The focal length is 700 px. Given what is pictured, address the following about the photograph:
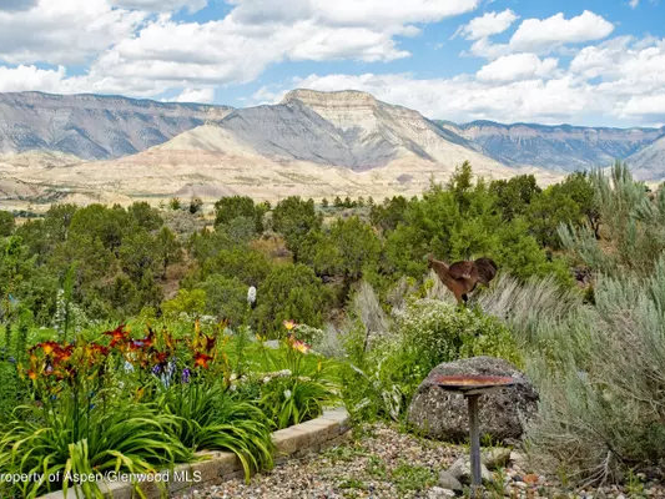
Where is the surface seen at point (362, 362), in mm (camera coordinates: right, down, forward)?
(314, 1186, 7332)

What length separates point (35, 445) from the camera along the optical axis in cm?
420

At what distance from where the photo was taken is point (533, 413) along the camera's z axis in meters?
5.93

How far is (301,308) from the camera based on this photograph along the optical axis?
28495mm

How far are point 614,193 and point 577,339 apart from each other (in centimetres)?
295

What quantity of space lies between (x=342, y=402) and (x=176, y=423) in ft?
6.84

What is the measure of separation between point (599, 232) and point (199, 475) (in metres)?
27.9

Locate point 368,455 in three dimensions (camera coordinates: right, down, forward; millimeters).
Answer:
(284, 1625, 5495)

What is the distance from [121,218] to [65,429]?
39.0 meters

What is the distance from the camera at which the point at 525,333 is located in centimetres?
934

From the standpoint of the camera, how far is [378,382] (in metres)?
6.89

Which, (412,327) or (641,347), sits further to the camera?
(412,327)

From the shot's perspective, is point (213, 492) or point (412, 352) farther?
point (412, 352)

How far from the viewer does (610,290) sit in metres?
5.43

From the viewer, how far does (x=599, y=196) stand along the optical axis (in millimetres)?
8790

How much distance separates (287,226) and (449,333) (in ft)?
121

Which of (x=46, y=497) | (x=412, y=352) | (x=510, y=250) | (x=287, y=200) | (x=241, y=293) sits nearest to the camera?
(x=46, y=497)

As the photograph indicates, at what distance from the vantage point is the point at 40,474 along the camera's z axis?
4113 millimetres

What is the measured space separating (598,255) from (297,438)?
4.97m

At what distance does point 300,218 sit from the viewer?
44.4 meters

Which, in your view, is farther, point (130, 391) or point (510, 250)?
point (510, 250)

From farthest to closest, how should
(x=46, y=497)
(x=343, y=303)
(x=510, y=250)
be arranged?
(x=343, y=303), (x=510, y=250), (x=46, y=497)

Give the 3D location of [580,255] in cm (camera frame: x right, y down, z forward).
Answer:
(309, 7, 874)
